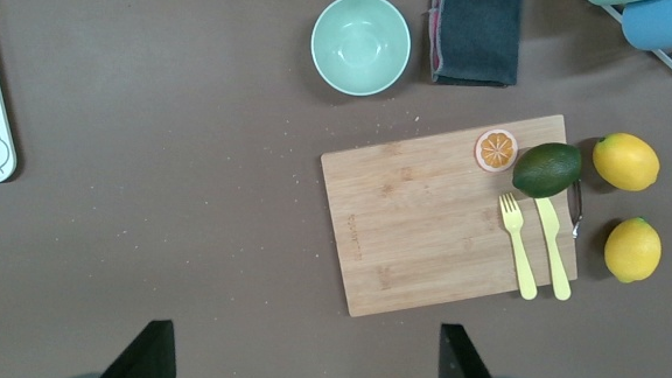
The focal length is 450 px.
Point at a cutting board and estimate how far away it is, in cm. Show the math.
Pixel: (422, 238)
Edges: (441, 134), (465, 298)
Apparent size = √((465 - 441)² + (298 - 134)²) = 166 px
Real size ≈ 23.7 cm
Depth = focal length · real size / apparent size = 450 · 23.7 / 166 = 64.2 cm
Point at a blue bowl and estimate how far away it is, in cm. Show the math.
Pixel: (359, 44)
Edges: (312, 44), (410, 44)
Apparent size = 410 - 312 = 98 px
Real size ≈ 12.0 cm
Depth = focal length · real size / apparent size = 450 · 12.0 / 98 = 55.1 cm
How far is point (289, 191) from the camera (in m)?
0.630
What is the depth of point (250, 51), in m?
0.599
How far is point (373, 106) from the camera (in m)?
0.610
